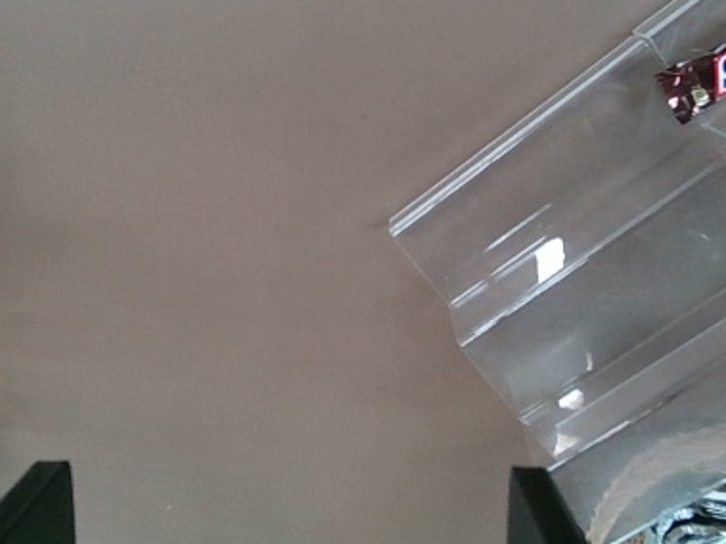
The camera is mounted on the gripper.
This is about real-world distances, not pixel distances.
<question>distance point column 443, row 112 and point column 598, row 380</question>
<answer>25.1 centimeters</answer>
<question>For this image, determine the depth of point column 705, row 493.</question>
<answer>56.9 centimeters</answer>
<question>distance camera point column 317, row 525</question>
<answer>70.1 centimeters</answer>
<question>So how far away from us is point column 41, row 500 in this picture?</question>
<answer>12.6 centimeters</answer>
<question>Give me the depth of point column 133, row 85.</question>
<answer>55.5 centimeters</answer>
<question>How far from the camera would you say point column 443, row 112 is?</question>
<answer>55.3 centimeters</answer>
